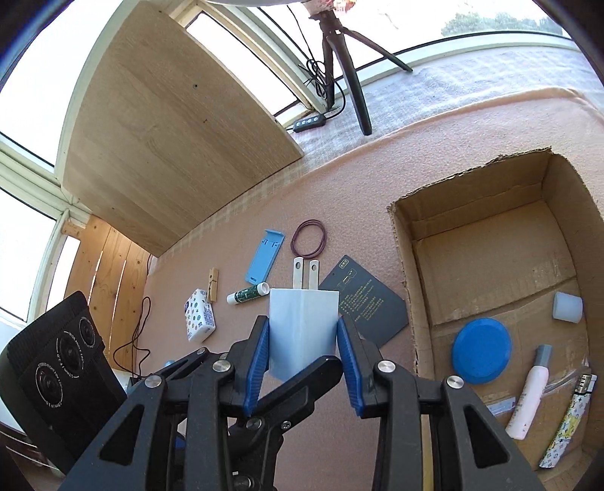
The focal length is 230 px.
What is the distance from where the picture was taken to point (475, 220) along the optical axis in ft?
0.540

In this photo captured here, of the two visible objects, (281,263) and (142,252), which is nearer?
(281,263)

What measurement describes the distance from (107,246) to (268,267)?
2.106 ft

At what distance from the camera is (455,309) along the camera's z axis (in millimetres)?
158

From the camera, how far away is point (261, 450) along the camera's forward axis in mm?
67

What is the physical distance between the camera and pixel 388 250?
0.219 meters

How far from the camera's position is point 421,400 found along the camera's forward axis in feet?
0.207

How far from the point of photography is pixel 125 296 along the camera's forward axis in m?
0.574

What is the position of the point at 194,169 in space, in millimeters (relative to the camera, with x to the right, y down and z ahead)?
(-204, -174, 379)

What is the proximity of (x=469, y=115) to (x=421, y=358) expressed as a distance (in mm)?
294

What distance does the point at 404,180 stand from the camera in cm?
23.1

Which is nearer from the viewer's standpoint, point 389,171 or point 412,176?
point 412,176

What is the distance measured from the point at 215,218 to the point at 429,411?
19.05 inches

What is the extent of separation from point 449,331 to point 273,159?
35.2 cm

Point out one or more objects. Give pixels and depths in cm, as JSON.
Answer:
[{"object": "cardboard box", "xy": [404, 264], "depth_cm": 14.2}, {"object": "glossy blue plastic disc", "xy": [481, 350], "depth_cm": 12.3}, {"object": "white charger", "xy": [302, 324], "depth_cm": 10.5}]

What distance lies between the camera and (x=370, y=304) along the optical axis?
0.211 meters

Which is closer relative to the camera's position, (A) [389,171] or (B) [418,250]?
(B) [418,250]

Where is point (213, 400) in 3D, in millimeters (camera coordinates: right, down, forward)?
(-28, 43, 60)
